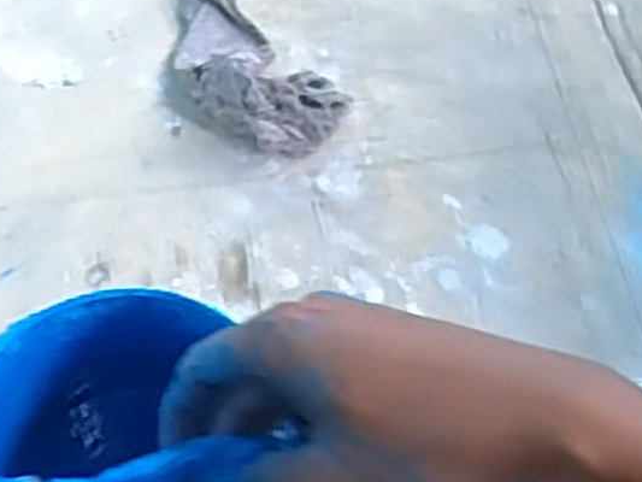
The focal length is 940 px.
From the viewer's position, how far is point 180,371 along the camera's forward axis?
367mm

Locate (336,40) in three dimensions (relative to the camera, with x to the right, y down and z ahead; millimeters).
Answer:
(12, -169, 781)

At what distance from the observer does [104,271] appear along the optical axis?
2.208 feet

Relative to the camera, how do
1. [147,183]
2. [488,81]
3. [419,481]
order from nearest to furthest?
[419,481] < [147,183] < [488,81]

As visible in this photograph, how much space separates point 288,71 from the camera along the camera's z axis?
74.7 cm

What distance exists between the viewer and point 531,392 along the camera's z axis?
0.300 meters

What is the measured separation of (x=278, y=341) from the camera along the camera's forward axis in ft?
1.090

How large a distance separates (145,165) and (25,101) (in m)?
0.113

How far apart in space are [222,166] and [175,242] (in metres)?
0.073

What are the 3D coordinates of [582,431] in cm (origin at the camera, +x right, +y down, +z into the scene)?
(7.5, 5.5, 29.4)

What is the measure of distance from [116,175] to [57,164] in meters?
0.047

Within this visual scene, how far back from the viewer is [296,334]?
330 millimetres

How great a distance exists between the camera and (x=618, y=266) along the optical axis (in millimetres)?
722

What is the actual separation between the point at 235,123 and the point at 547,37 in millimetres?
282

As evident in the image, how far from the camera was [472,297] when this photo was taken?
0.698 meters

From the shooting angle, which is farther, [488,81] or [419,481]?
[488,81]

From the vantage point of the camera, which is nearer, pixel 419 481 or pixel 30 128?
pixel 419 481

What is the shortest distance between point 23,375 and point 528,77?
0.485 m

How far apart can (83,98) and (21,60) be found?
6.6 centimetres

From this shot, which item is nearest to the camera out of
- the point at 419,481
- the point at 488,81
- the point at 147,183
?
the point at 419,481

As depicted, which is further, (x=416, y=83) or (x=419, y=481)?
(x=416, y=83)

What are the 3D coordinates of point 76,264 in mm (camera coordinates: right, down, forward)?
(-179, 17, 672)

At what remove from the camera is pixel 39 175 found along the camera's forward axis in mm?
697
